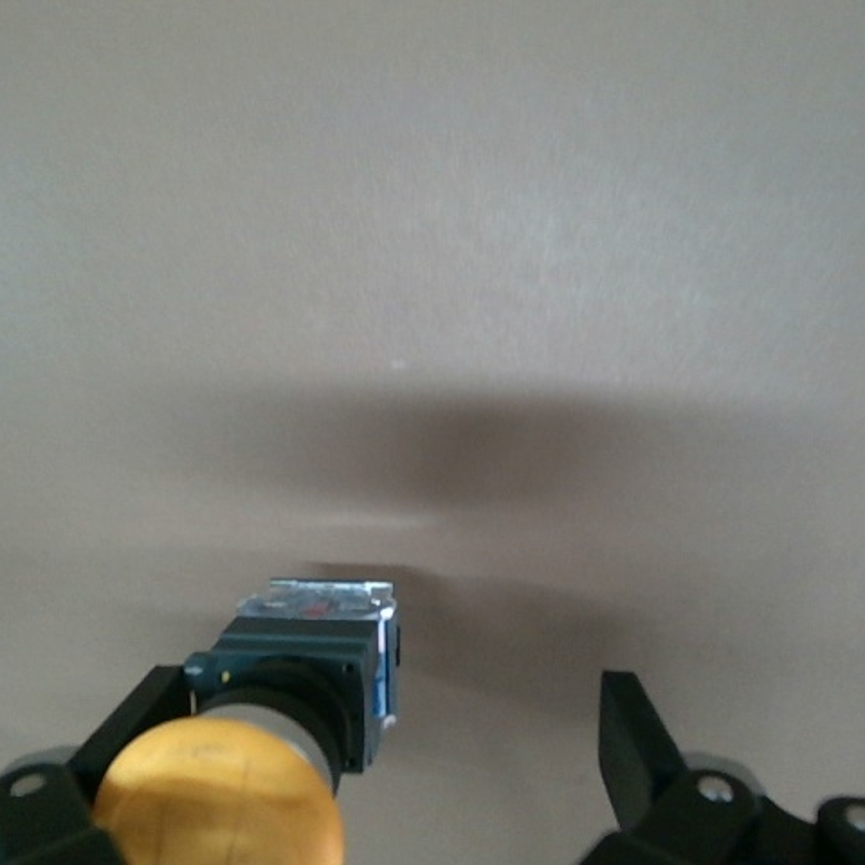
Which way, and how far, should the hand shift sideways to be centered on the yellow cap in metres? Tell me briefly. 0.027 meters to the left, roughly.
